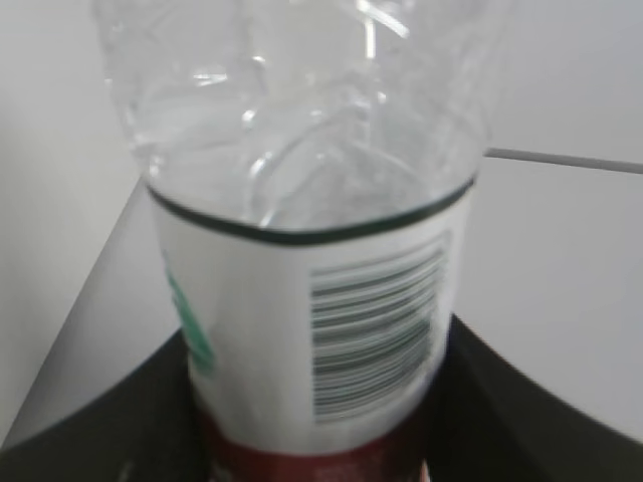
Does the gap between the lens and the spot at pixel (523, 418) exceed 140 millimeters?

No

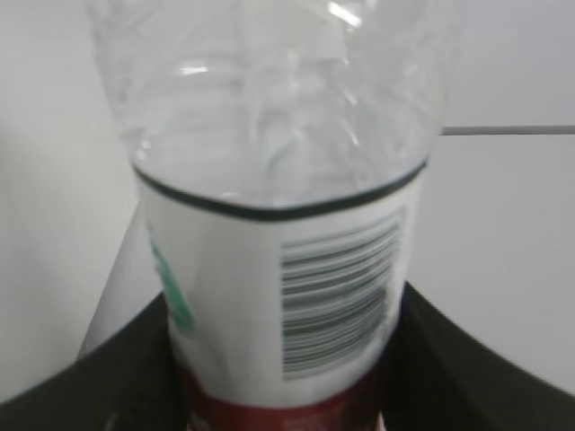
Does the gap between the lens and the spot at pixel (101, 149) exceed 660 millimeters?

No

